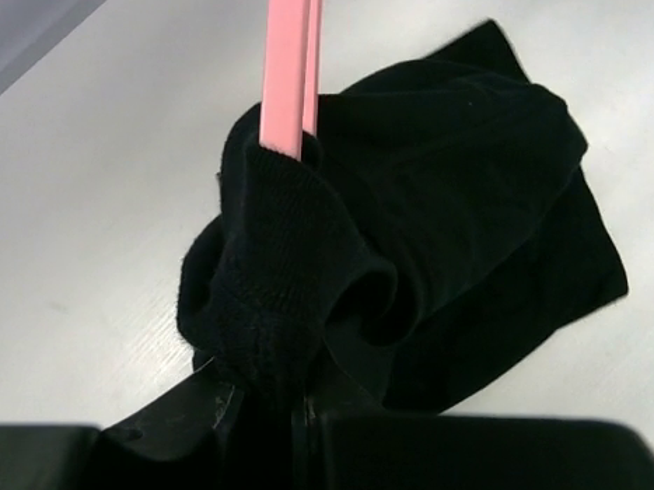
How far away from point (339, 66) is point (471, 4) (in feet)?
0.418

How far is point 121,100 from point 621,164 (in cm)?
42.7

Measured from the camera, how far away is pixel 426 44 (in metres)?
0.485

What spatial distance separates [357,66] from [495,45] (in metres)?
0.117

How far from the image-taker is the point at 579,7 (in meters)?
0.487

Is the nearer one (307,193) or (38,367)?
(307,193)

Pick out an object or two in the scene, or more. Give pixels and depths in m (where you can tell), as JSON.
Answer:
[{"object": "hanger", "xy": [291, 38]}, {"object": "bunched fabric", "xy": [275, 262], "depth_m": 0.104}]

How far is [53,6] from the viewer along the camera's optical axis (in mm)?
505

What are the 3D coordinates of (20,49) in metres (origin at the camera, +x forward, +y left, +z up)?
(0.505, 0.289, 0.184)

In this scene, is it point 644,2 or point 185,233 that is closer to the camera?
point 185,233

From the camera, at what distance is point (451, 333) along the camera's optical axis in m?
0.424

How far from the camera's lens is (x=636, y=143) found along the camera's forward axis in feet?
1.507

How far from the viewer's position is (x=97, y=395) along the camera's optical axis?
42.8 cm

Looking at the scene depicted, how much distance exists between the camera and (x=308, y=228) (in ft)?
0.357

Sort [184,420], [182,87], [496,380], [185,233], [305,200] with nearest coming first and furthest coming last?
1. [184,420]
2. [305,200]
3. [496,380]
4. [185,233]
5. [182,87]

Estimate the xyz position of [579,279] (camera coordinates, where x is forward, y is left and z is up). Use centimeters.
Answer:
(42.9, -19.4, -2.7)

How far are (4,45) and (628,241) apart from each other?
0.568 metres

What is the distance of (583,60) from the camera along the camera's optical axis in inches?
18.76
